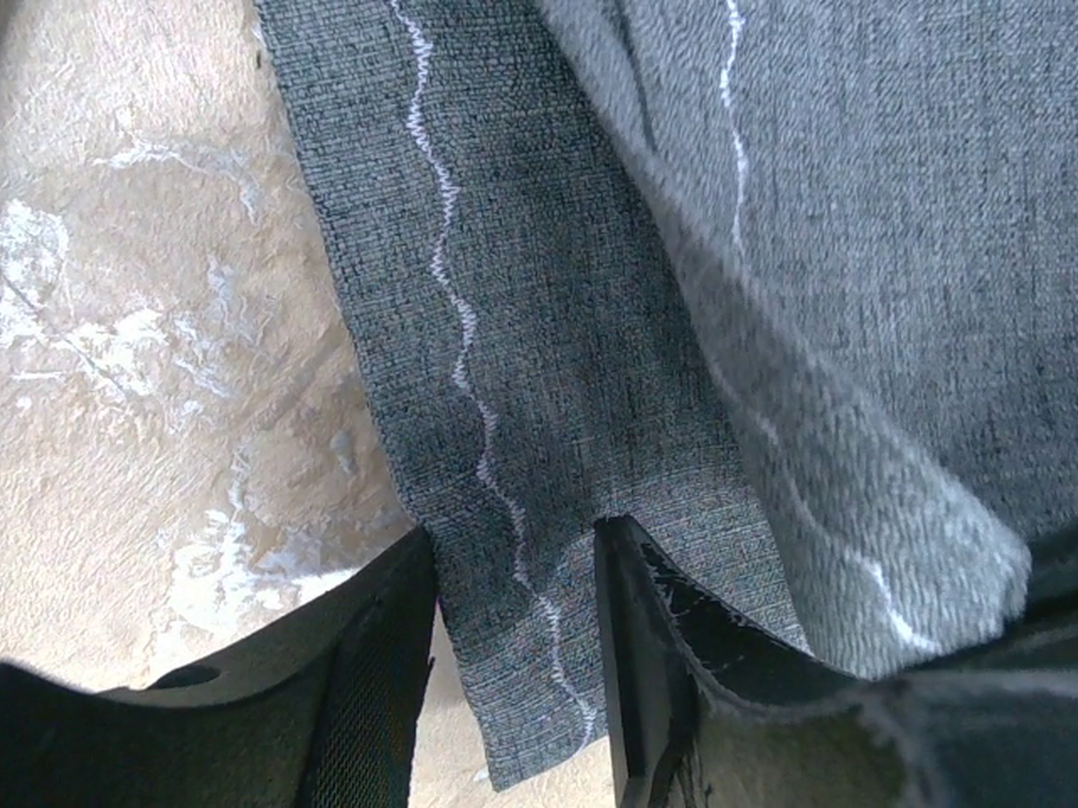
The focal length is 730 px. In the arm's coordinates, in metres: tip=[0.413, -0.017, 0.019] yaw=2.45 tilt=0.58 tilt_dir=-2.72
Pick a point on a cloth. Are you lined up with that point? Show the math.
Cloth: at (799, 261)
Spot straight below the gripper: (527, 533)
Gap right in the picture ~ 0.053 m
Gap up in the picture ~ 0.054 m
Picture right, in the arm's axes = (cos(yaw), sin(yaw)) = (cos(2.45), sin(2.45)) = (-0.770, 0.638)
Picture up, in the arm's axes = (-sin(yaw), cos(yaw)) = (-0.638, -0.770)
Move = gap right * picture right + gap up * picture up = 0.053 * (-0.770, 0.638) + 0.054 * (-0.638, -0.770) = (-0.075, -0.008) m
New position = tip + move = (0.413, -0.017) + (-0.075, -0.008) = (0.338, -0.025) m
Length of the move = sqrt((-0.075)**2 + (-0.008)**2) = 0.075 m
Lined up (within 0.02 m)? 0.075 >= 0.02, so no
